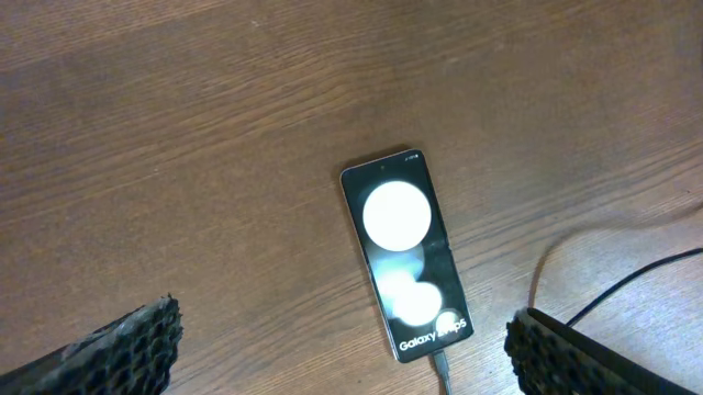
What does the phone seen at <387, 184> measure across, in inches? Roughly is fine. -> I'd estimate 3 in.
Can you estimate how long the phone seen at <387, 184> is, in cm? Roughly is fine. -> Best guess, 16 cm.
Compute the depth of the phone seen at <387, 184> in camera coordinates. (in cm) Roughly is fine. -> Estimated at 29 cm.
